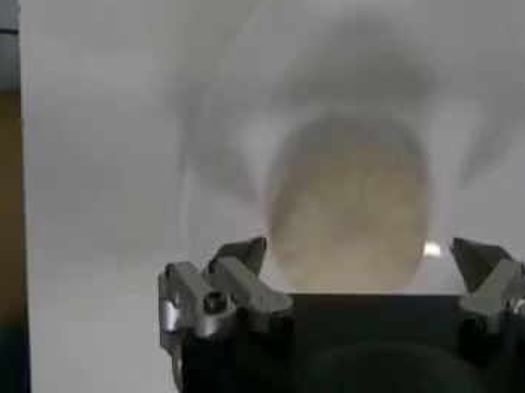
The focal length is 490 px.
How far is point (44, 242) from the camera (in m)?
0.259
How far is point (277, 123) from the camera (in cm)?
25.3
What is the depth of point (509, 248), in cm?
26.9
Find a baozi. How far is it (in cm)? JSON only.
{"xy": [347, 199], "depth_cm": 25.6}
